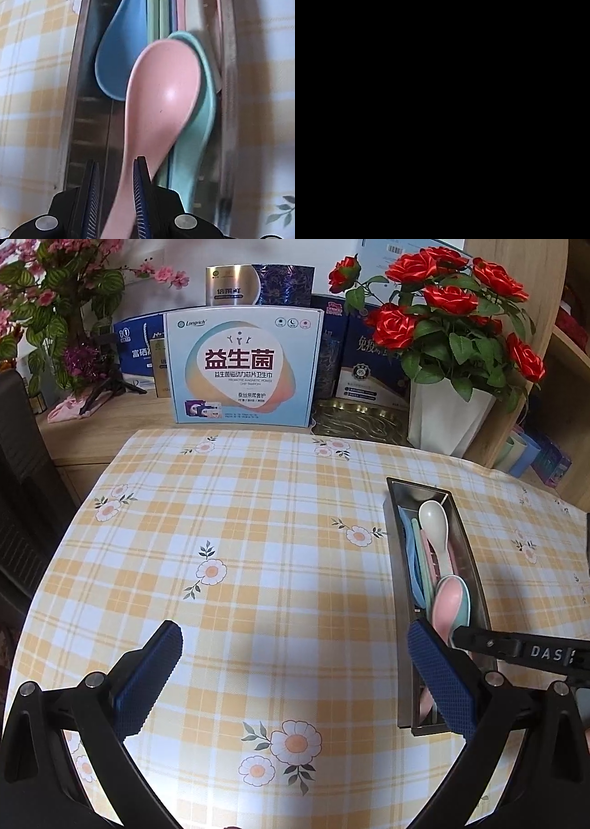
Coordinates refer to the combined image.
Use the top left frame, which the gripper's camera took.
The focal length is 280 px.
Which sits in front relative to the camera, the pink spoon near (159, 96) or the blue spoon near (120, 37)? the pink spoon
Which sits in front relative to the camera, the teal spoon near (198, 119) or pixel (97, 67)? the teal spoon near (198, 119)
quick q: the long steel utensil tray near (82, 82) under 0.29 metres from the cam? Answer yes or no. yes
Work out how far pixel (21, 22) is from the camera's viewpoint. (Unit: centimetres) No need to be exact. 25 centimetres
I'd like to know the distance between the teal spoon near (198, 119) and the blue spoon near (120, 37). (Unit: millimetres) 80 millimetres
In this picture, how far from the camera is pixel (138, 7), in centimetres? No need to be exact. 18 centimetres
